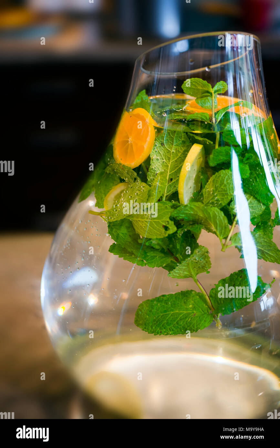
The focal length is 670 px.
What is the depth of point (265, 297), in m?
0.540
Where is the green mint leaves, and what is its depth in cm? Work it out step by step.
Location: (196, 305)
Opposite edges: (135, 324), (268, 285)
Apparent size = √((268 − 135)² + (324 − 285)²) = 139 px
Real size ≈ 11.0 cm
Depth = focal length × real size / apparent size = 670 × 11.0 / 139 = 53.0 cm
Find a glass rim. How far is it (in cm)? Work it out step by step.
Location: (188, 38)
Opposite edges: (135, 63), (255, 35)
Apparent size = √((255 − 135)² + (63 − 35)²) = 123 px
Real size ≈ 10.5 cm
Depth = focal length × real size / apparent size = 670 × 10.5 / 123 = 57.2 cm
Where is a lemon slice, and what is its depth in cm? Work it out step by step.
Location: (191, 173)
Opposite edges: (183, 203), (199, 144)
Apparent size = √((199 − 183)² + (203 − 144)²) = 61 px
Real size ≈ 4.7 cm
Depth = focal length × real size / apparent size = 670 × 4.7 / 61 = 51.6 cm
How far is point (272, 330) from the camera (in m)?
0.542
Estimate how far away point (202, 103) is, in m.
0.554
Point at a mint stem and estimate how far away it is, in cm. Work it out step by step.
Location: (208, 302)
Opposite edges: (195, 277), (221, 328)
Apparent size = √((221 − 195)² + (328 − 277)²) = 57 px
Real size ≈ 4.5 cm
Depth = focal length × real size / apparent size = 670 × 4.5 / 57 = 52.9 cm
